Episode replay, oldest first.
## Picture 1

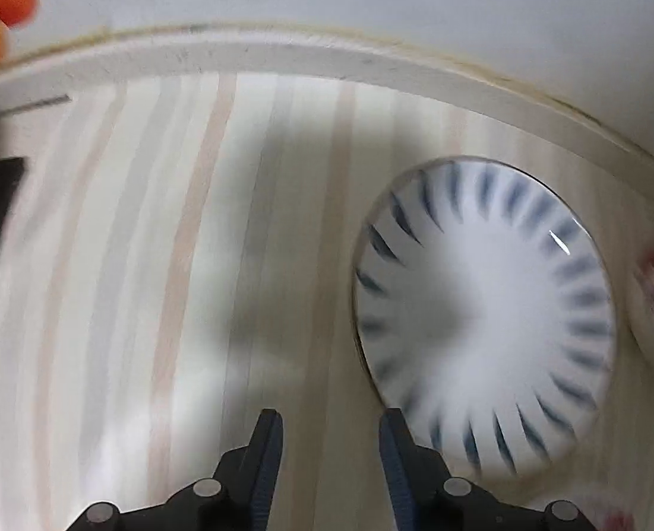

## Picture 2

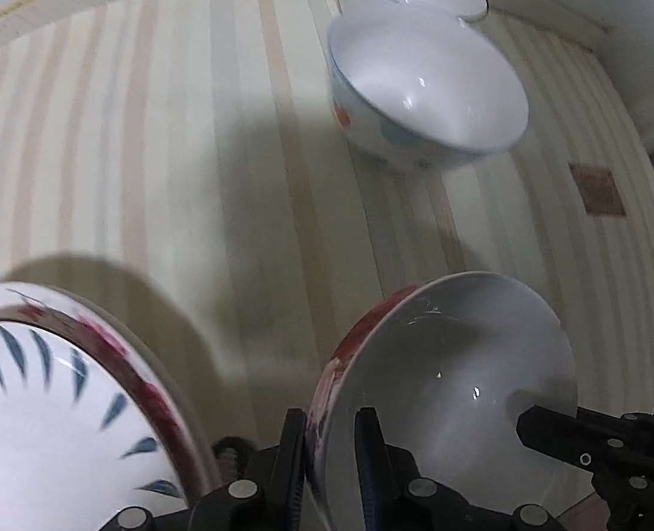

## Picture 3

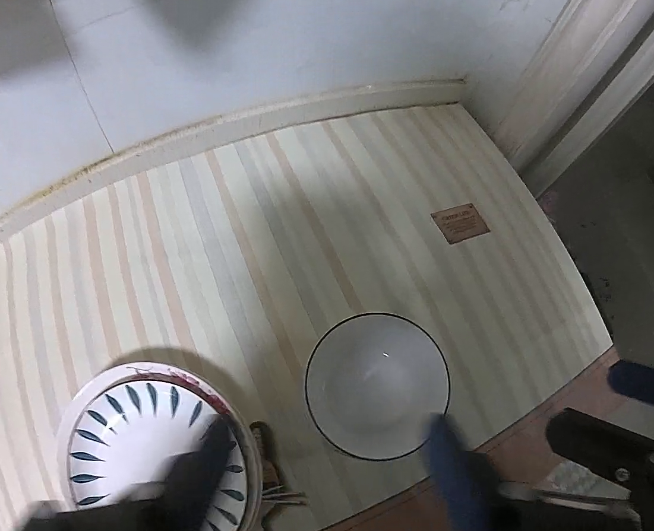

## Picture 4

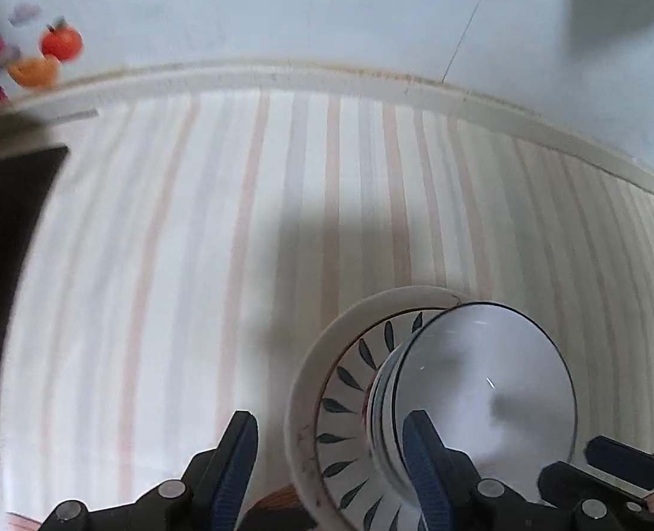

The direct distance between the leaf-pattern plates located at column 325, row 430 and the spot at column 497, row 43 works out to 40.8 centimetres.
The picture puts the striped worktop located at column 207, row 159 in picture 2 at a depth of 19.1 centimetres.
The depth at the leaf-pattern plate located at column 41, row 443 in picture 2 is 12.2 centimetres.
